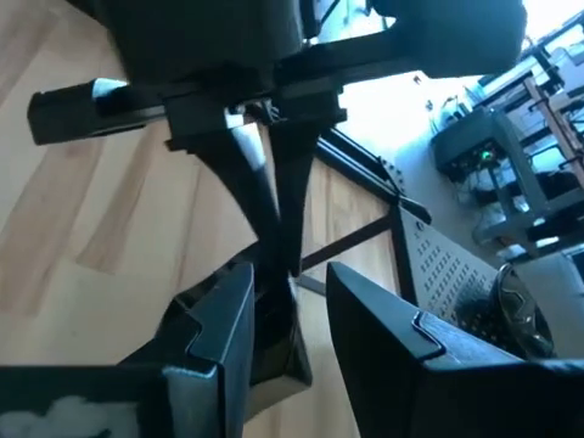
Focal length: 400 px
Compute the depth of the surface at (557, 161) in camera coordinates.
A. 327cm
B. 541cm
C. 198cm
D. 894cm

A. 327cm

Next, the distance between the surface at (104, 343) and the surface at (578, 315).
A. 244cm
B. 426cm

B. 426cm

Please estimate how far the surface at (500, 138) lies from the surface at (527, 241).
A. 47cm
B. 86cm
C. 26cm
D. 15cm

B. 86cm

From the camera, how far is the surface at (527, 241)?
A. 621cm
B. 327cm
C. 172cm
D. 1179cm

B. 327cm

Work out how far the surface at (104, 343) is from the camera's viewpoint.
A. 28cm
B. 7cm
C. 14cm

A. 28cm

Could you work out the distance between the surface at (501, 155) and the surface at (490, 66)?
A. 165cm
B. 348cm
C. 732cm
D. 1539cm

B. 348cm

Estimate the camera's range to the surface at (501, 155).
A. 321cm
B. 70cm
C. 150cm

A. 321cm

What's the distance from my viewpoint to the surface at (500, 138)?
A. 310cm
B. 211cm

A. 310cm

